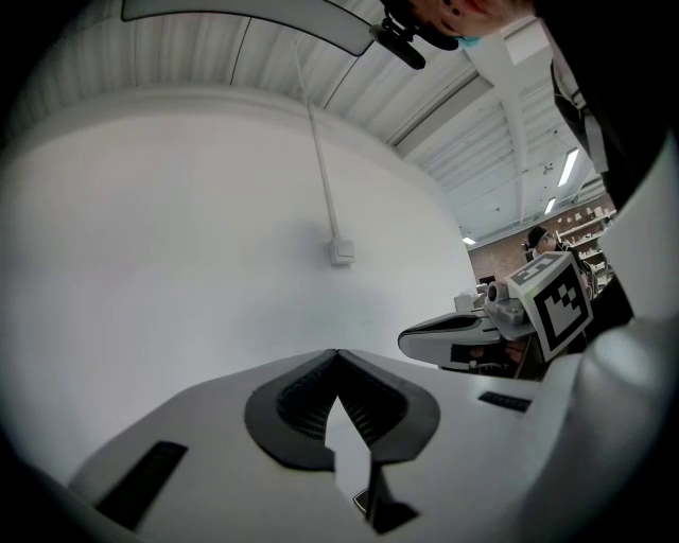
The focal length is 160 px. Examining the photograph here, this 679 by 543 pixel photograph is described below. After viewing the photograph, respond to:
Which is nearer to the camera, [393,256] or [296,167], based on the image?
[296,167]

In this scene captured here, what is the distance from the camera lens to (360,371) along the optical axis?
3.16 inches

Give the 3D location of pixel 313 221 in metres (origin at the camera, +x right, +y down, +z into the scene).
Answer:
(-0.089, -0.179, 0.565)

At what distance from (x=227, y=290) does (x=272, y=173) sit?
451mm

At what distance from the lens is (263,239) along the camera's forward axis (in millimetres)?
451

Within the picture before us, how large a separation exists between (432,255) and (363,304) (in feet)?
2.419

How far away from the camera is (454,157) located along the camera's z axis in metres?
1.457

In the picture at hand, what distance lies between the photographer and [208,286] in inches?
13.38

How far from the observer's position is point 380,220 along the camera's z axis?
781mm

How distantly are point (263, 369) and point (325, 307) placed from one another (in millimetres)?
423

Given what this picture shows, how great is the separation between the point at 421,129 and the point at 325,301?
1749 millimetres

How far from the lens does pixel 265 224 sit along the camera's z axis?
1.530 feet

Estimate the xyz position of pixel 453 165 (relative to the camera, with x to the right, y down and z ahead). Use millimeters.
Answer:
(1498, -1354, 1592)

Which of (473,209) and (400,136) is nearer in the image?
(400,136)

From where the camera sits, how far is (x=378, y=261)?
2.240 ft

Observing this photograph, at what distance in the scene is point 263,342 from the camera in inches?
14.74

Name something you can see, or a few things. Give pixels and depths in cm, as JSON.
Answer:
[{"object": "wall switch", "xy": [340, 251], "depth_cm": 53.3}]

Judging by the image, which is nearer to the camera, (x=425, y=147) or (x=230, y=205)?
(x=230, y=205)
